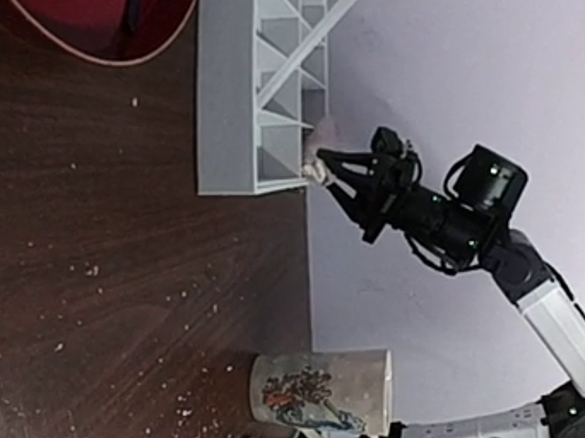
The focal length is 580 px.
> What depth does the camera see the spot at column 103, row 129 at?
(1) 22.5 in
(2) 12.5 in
(2) 12.5 in
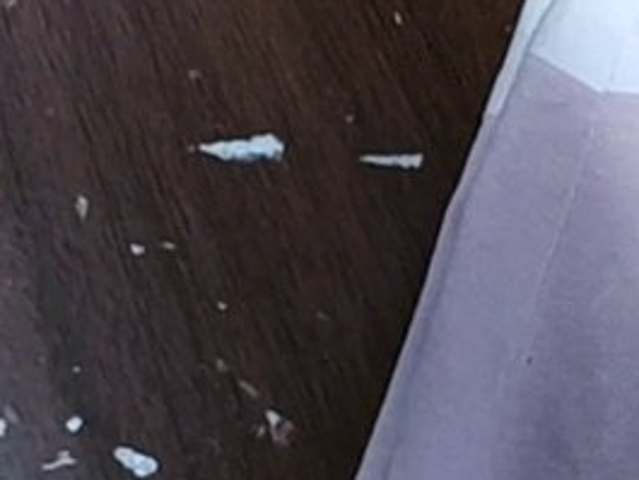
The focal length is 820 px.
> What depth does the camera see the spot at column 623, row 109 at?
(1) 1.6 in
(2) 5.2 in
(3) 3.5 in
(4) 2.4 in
(2) 5.2 in
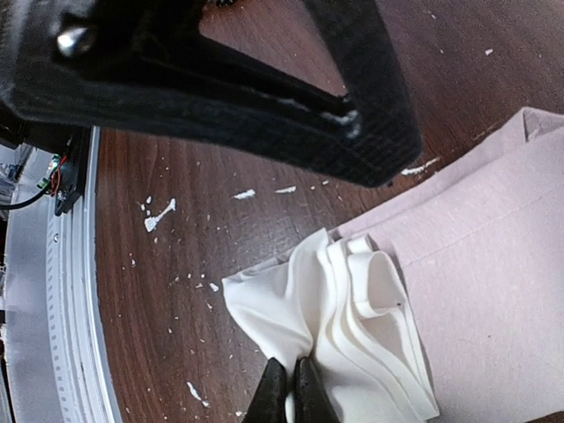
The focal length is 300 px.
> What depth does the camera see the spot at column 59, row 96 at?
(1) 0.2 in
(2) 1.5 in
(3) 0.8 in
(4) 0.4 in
(2) 1.5 in
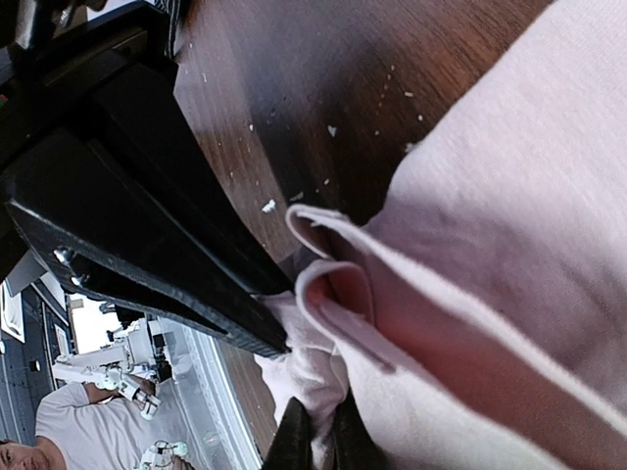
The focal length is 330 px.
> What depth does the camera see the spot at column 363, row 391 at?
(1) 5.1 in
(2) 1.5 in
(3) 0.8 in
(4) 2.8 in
(4) 2.8 in
